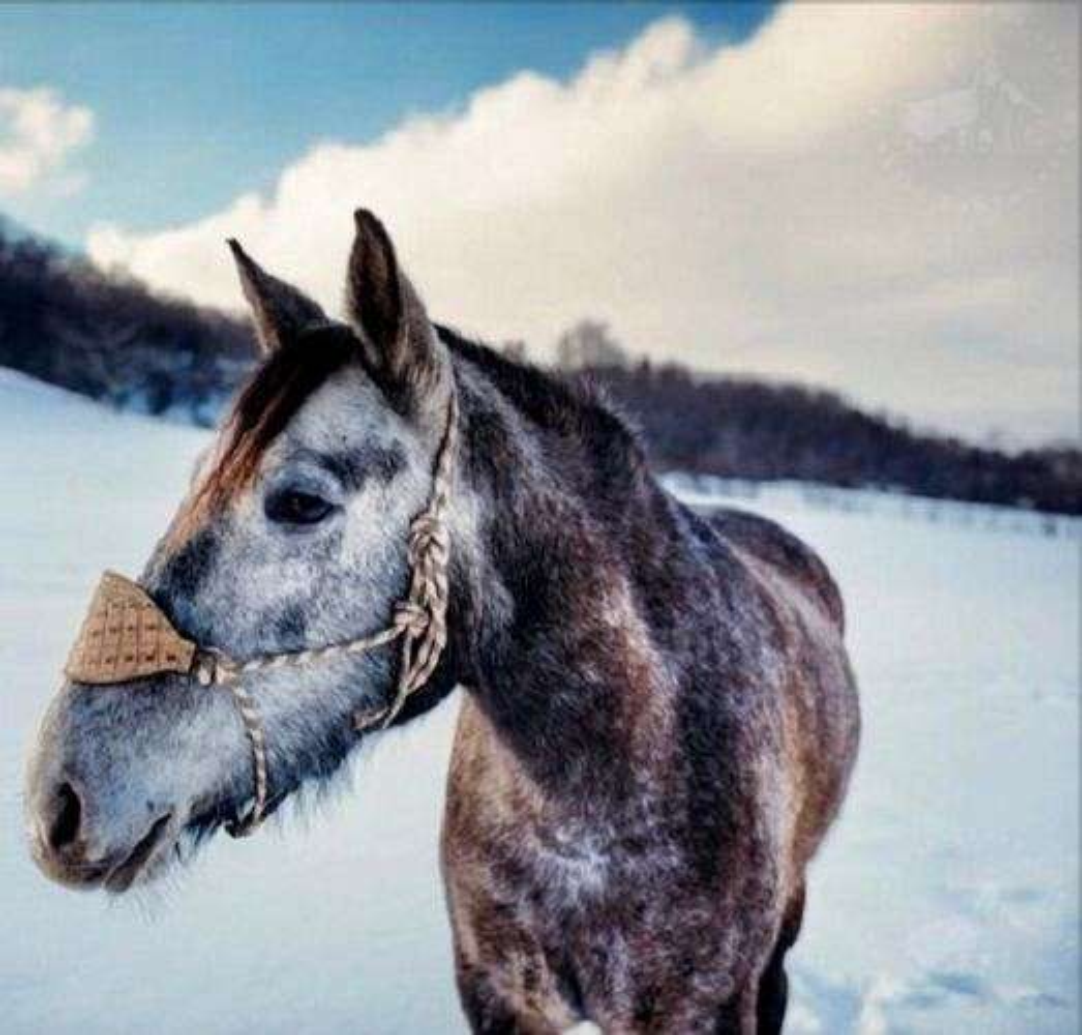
<question>How far back is the surface at (623, 582) relative to the surface at (387, 545), as seen by the camera (m)?</question>
<answer>0.2 m</answer>
<question>The woven nose cover at (125, 638): more than 2 m from the lens or not? Answer yes or no.</question>
<answer>no</answer>
<question>What's the distance from my viewpoint to the surface at (689, 872) (m)?</question>
<answer>1.4 m</answer>
<question>Along the viewing direction, how far away is the surface at (303, 357) (m)?</question>
<answer>1.2 m</answer>
